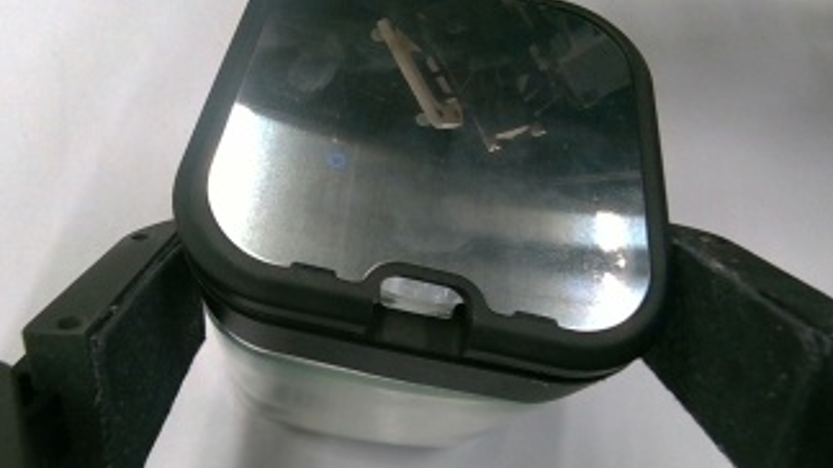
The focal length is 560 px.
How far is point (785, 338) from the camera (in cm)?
6.8
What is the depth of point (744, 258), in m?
0.081
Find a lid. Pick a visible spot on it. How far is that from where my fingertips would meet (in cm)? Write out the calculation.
Where the fingertips would meet: pixel (409, 251), depth: about 11.2 cm
Lid: pixel (422, 160), depth: about 9.4 cm
Forward = object depth - fingertip depth = 9.4 - 11.2 = -1.8 cm
Right of the fingertips: about 0.1 cm
Down from the fingertips: about -1.6 cm
Total distance = sqrt(forward^2 + right^2 + down^2) = sqrt((-1.8)^2 + 0.1^2 + (-1.6)^2) = 2.4 cm
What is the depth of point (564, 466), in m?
0.152
